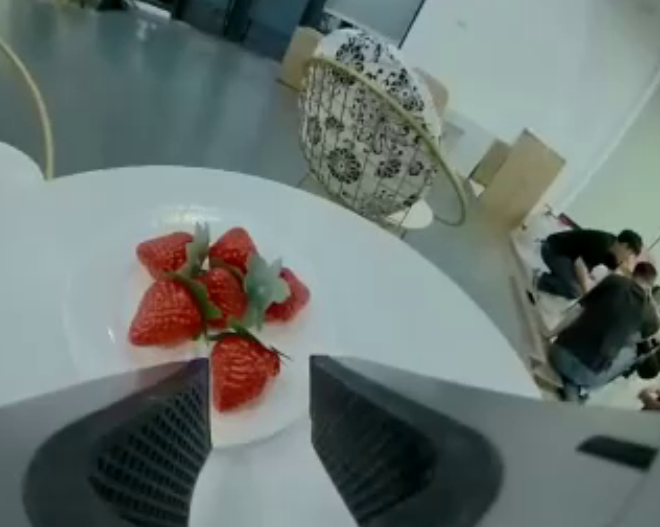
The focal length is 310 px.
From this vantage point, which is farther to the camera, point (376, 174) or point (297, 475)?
point (376, 174)

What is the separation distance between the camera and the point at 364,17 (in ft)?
8.602

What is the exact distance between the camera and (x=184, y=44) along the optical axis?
236.0cm

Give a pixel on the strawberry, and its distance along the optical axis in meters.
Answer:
(241, 371), 0.133 meters

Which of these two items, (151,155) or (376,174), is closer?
(376,174)

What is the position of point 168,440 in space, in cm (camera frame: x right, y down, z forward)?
(-4.6, 5.6, 8.5)

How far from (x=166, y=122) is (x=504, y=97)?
2.956 meters

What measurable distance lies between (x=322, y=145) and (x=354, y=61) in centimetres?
21.6

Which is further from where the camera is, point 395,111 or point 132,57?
point 132,57

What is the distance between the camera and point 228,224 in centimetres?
22.3

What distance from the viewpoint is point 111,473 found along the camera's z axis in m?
0.058

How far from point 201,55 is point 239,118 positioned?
1.169 m

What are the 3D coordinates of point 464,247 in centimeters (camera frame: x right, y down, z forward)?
(90.2, -8.8, 211.3)

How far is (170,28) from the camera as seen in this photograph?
2504 mm

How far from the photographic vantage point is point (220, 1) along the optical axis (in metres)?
2.610

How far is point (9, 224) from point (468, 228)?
256.1 centimetres

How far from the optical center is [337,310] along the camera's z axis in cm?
22.6

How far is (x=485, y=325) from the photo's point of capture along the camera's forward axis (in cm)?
30.6
